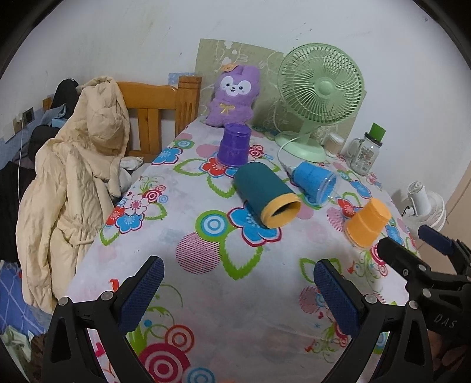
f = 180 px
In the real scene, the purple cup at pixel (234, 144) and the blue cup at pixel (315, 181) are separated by 0.167 m, point to point.
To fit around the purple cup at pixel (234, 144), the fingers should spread 0.058 m.
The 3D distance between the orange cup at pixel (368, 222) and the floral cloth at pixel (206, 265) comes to 0.264 m.
